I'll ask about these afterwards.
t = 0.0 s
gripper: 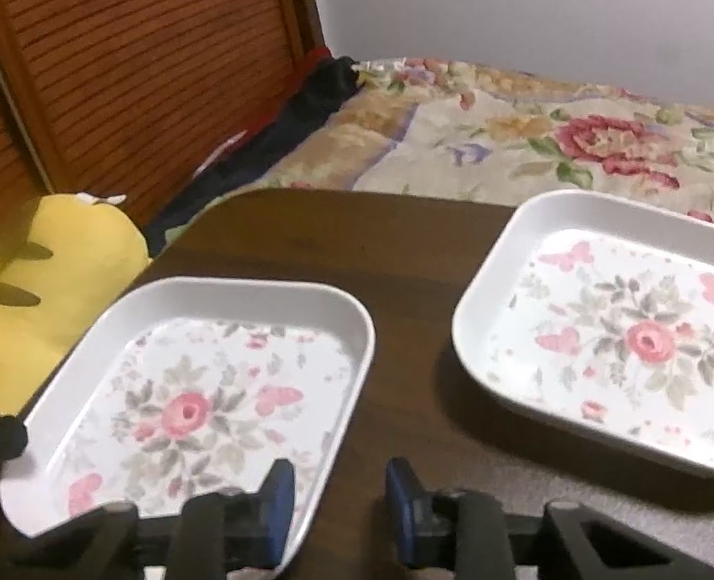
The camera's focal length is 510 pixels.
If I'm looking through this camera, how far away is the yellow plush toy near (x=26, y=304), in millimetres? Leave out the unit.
514
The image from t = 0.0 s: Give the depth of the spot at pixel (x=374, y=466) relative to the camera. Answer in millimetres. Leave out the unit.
181
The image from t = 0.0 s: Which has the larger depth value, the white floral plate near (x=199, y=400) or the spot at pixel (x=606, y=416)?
white floral plate near (x=199, y=400)
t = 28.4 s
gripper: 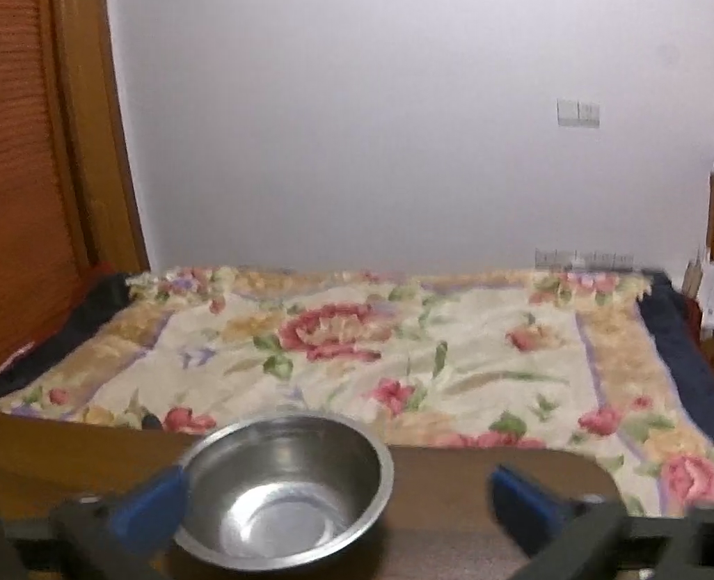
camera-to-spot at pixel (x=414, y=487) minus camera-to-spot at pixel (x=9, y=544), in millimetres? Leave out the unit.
249
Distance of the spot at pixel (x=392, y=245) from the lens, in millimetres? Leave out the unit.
2128
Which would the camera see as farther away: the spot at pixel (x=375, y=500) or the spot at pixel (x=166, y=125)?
spot at pixel (x=166, y=125)
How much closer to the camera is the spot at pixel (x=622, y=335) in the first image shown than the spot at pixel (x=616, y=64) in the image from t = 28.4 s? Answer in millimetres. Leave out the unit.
1462
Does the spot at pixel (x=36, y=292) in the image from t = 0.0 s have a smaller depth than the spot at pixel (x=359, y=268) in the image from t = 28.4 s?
yes
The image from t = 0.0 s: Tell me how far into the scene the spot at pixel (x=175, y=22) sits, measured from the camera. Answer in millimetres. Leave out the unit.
806
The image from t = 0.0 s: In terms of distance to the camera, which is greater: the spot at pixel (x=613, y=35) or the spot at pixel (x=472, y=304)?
spot at pixel (x=613, y=35)
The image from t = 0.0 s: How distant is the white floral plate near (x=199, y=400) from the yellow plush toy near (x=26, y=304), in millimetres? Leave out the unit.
440
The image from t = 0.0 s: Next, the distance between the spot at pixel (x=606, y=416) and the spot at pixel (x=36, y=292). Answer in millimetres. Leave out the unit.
581
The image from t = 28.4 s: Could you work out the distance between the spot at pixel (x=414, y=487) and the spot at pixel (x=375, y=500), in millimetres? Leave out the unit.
73
